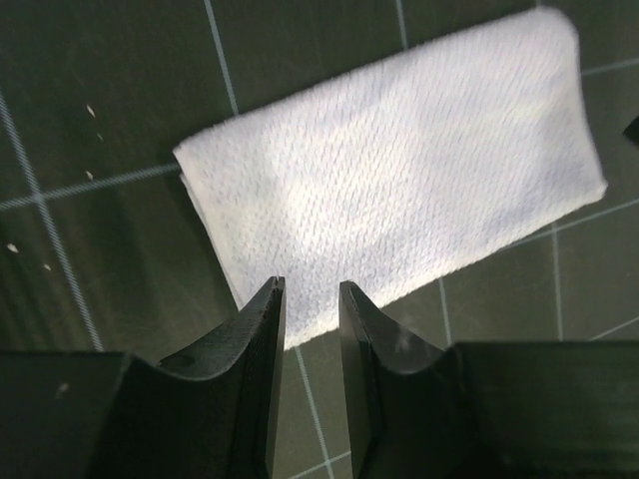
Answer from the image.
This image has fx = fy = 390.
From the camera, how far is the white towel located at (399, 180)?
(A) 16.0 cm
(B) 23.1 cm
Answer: B
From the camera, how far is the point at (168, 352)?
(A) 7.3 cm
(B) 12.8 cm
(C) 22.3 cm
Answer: C
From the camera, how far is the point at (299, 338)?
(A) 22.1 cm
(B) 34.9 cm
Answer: A
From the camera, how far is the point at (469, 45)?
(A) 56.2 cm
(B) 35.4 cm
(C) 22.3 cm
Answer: C
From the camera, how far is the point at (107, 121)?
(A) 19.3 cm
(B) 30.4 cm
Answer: A
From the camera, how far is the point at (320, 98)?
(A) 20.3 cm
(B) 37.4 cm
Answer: A
